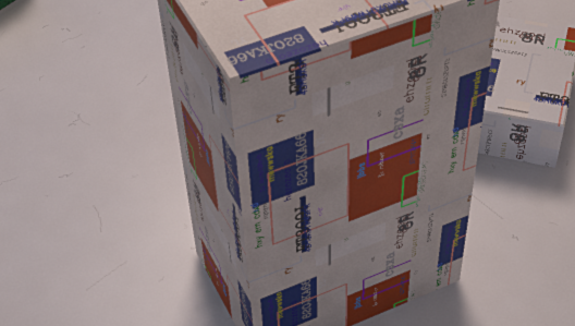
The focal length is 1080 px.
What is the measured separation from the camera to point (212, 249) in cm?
43.8

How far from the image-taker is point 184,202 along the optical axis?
0.50 meters

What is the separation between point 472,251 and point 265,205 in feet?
0.46

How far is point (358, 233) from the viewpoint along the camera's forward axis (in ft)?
1.33

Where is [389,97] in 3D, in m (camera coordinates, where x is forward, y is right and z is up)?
(0.360, 0.034, 0.022)

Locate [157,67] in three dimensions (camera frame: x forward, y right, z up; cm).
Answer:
(56.2, -6.7, 5.0)

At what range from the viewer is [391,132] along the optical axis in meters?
0.37

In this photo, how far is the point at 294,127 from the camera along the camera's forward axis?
13.74 inches

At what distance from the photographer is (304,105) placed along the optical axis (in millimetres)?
344

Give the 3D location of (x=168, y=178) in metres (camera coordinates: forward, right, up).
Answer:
(0.509, -0.056, -0.007)

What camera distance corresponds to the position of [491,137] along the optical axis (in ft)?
1.65

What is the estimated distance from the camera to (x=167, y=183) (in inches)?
19.94

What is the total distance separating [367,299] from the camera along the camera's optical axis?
0.44m
